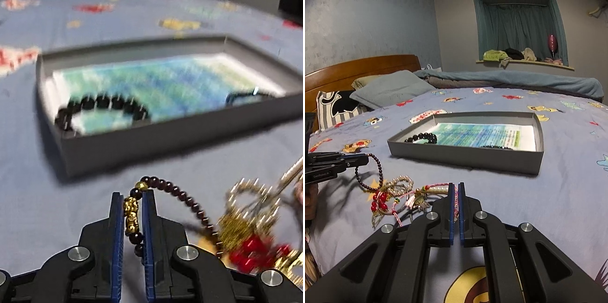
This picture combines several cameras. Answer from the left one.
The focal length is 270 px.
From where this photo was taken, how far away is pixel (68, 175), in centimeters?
19.3 centimeters.
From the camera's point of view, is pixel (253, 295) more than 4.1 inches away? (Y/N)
N.
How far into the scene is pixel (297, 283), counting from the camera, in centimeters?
14.0 centimeters.
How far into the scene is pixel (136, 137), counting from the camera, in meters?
0.193 meters.
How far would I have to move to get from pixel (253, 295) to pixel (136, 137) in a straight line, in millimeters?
141 millimeters.
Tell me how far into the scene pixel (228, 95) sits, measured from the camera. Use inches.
12.1 inches.
